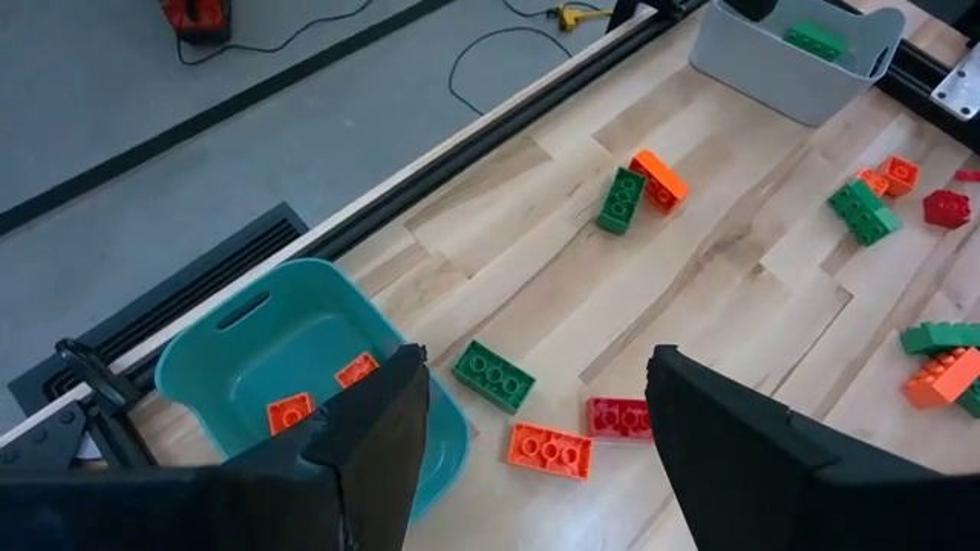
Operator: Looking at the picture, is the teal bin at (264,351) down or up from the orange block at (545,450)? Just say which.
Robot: Up.
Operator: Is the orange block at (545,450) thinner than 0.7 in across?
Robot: No.
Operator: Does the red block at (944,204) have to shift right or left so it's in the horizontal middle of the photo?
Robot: Left.
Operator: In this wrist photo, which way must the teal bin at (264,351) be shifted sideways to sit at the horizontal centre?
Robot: Right.
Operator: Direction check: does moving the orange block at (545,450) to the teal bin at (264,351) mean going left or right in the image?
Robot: Left.
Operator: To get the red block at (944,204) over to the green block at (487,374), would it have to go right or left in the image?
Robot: Left.
